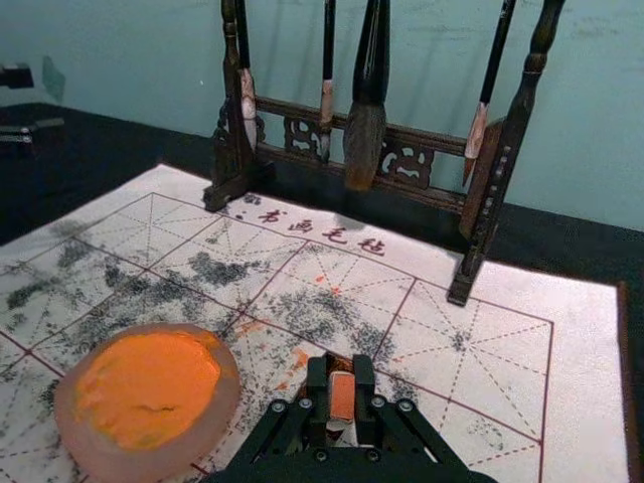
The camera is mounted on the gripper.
what is distance of point (228,103) to the camera
Reply in plain English.
Its depth is about 37.0 cm.
how far is point (628,203) from point (228,103) in real life
Reply in plain English.
Approximately 38.6 cm.
Depth-wise, point (175,177) or point (386,184): which comes first? Reply in plain English.
Pretty sure it's point (386,184).
Which of the two, point (88,399) or point (628,203), is further from the camera? Reply in plain English.
Point (628,203), by depth.
How far off is point (630,213) from whoever took this picture? Reply in plain English.
Roughly 37.0 cm.
